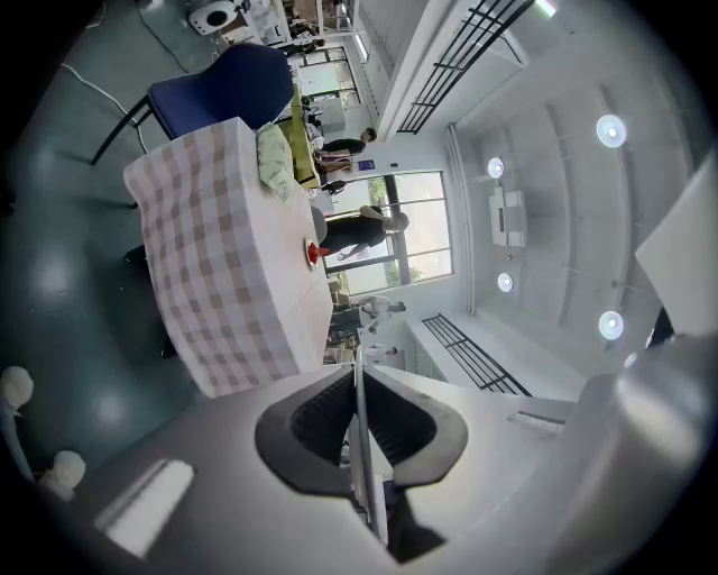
Looking at this photo, is pixel (213, 340) farther from the camera than pixel (478, 161)?
a: Yes
b: No
Answer: b: No
Could you estimate how far pixel (476, 255) is from the camera?
a: 2.7 m
b: 4.5 m
Answer: b: 4.5 m
quick q: pixel (424, 284) under 2 m from the cam?
a: Yes
b: No
Answer: b: No
Report the depth value at pixel (402, 247).
a: 1.9 m
b: 3.1 m
c: 4.9 m
d: 7.7 m
Answer: c: 4.9 m
What's the camera's distance to pixel (452, 311)?
a: 3.2 m
b: 1.2 m
c: 5.3 m
d: 1.9 m
Answer: c: 5.3 m
the depth at pixel (417, 291)?
a: 16.3 m
b: 5.0 m
c: 29.4 m
d: 9.1 m
Answer: b: 5.0 m
